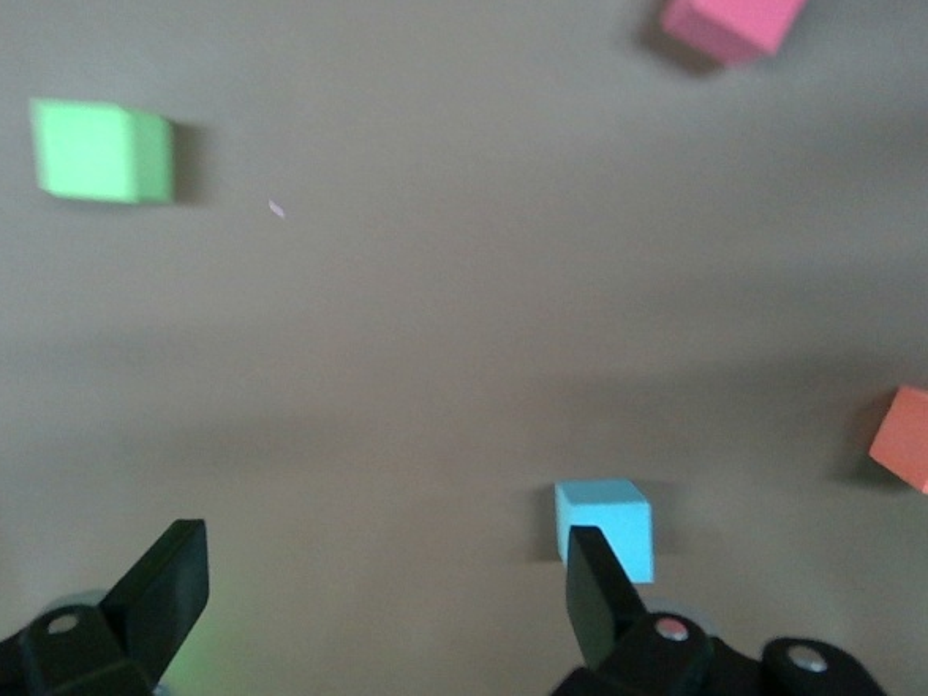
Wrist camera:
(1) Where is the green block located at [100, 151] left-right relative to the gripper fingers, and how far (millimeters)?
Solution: 205 millimeters left.
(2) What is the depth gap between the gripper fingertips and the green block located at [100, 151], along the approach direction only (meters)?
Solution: 0.250 meters.
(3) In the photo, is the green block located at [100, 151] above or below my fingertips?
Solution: Above.
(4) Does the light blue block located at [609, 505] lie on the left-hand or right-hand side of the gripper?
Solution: Right.
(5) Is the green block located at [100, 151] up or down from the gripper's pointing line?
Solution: Up.
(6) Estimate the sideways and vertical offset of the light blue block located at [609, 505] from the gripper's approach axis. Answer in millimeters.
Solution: 144 millimeters right, 96 millimeters down.
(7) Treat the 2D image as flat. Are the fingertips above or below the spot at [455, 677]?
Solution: Above.
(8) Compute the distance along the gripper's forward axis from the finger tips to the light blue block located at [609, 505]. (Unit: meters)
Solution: 0.278 meters.
